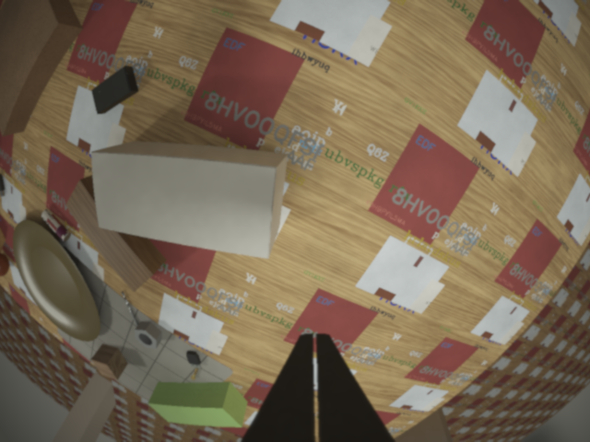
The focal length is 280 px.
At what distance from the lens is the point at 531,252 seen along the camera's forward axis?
0.225 meters

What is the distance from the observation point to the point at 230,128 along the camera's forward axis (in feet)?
0.689

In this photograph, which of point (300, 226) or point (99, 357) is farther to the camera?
point (99, 357)

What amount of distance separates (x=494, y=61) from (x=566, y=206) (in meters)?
0.186

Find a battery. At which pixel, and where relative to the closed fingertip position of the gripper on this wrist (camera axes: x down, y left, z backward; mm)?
(55, 225), offset (-38, 304, -154)

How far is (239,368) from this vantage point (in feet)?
1.043

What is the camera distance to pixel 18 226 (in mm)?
258

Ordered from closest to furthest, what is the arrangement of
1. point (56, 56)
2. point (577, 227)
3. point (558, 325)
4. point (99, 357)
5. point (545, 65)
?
point (545, 65) < point (56, 56) < point (577, 227) < point (99, 357) < point (558, 325)

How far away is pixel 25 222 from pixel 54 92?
0.604ft

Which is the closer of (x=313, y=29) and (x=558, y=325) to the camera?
(x=313, y=29)

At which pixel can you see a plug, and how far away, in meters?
(194, 359), 0.307 meters

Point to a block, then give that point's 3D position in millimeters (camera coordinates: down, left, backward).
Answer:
(114, 245), at (23, 176, -229)

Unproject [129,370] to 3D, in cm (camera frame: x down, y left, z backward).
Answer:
(24.9, 28.4, -35.9)

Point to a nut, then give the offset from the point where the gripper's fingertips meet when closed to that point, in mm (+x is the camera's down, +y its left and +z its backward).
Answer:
[149,331], offset (92, 189, -194)

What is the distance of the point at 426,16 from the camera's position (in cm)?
16.0

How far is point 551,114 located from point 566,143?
3.9 cm

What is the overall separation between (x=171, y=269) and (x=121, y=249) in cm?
5.8

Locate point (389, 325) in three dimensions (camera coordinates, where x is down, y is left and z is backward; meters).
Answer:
(0.114, -0.101, -0.271)

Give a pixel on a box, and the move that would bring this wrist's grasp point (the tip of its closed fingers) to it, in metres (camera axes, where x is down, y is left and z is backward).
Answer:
[192,194], offset (-0.060, 0.074, -0.074)

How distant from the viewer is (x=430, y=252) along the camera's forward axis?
235 millimetres

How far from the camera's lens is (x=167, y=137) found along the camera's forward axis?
0.710 feet

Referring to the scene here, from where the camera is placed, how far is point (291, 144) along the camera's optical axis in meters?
0.211
